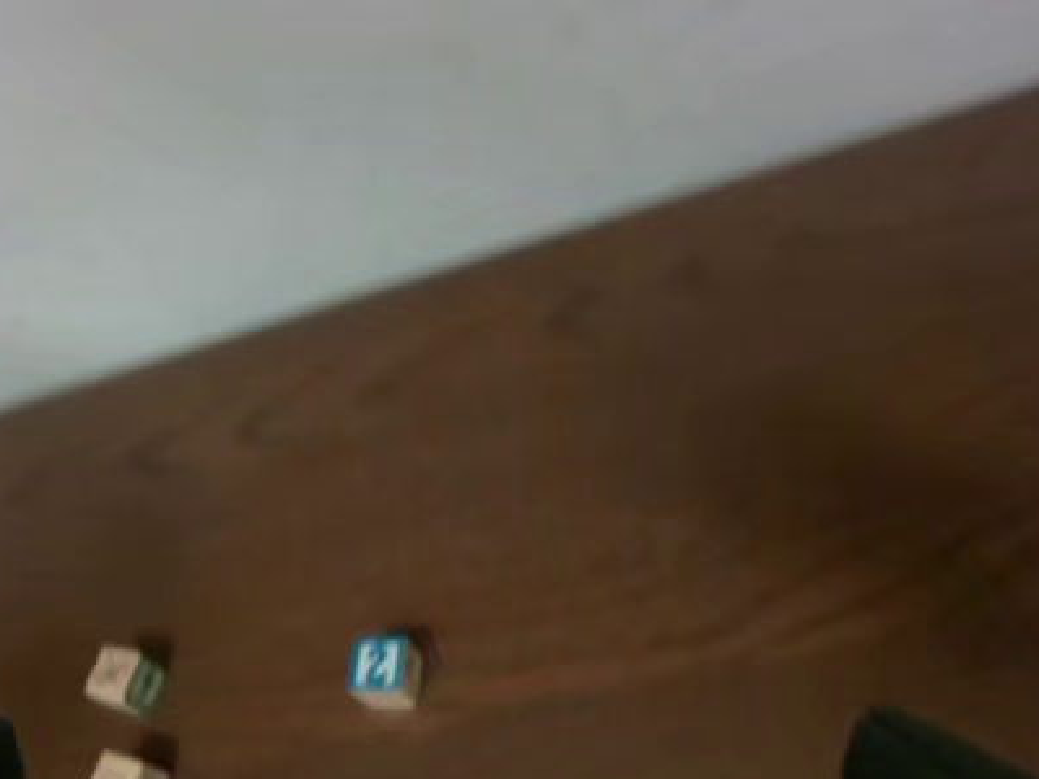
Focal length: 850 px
(1) The cube @ (125, 679) width, in centimetres?
Solution: 4.2
(2) For this image, determine the depth of the cube @ (125, 679). Give it in centimetres.
Solution: 50.4
